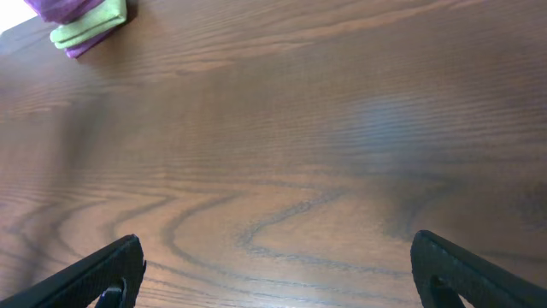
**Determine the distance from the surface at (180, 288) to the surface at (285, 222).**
12.6 centimetres

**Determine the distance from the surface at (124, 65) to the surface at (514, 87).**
52.1 centimetres

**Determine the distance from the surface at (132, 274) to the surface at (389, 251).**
19.0 centimetres

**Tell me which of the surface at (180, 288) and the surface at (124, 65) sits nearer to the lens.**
The surface at (180, 288)

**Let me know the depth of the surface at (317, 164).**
26.7 centimetres

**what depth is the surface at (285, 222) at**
25.8 centimetres

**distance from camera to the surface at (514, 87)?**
22.4 centimetres

